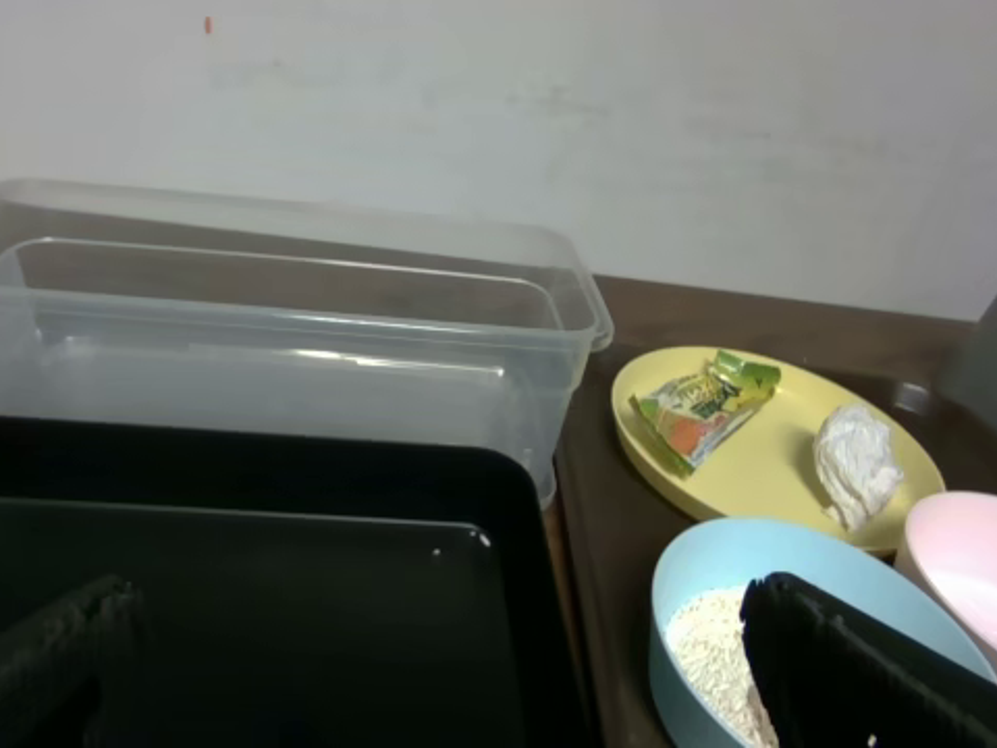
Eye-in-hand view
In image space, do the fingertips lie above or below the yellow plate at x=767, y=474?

Below.

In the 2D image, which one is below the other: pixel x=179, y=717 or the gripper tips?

Pixel x=179, y=717.

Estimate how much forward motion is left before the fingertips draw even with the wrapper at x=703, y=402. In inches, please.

Approx. 12 in.

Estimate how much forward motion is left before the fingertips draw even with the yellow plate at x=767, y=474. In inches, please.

Approx. 10 in.

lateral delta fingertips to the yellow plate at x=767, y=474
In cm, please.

18 cm to the right.

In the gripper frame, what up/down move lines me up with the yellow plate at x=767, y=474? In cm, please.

15 cm down.

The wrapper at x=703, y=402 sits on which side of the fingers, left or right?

Right.

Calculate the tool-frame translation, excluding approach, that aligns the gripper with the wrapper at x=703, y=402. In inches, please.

6 in to the right and 5 in down.

